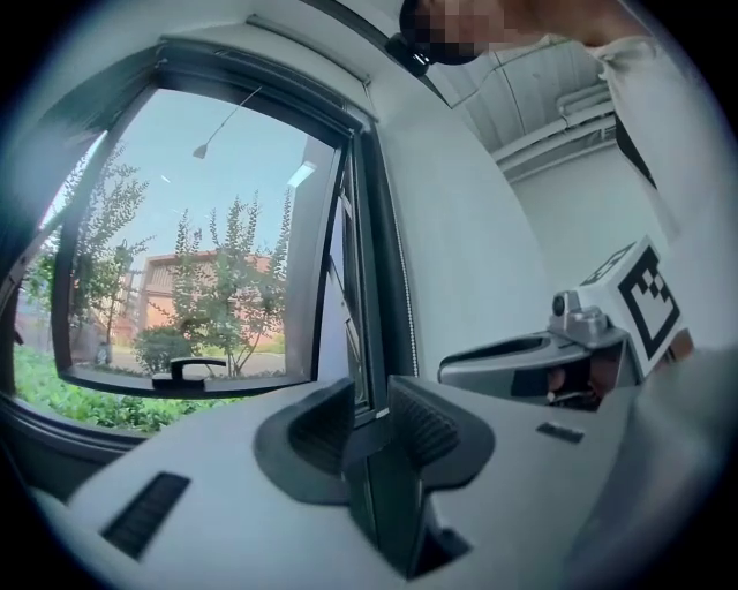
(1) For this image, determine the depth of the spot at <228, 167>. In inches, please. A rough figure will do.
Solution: about 12 in
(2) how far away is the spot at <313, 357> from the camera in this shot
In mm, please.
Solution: about 423 mm
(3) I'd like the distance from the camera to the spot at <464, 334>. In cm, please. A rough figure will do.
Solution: about 25 cm
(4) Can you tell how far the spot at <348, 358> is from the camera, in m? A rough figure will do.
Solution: about 0.38 m
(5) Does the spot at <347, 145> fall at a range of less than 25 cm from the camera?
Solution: nope
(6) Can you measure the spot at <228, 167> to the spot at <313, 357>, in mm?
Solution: about 528 mm
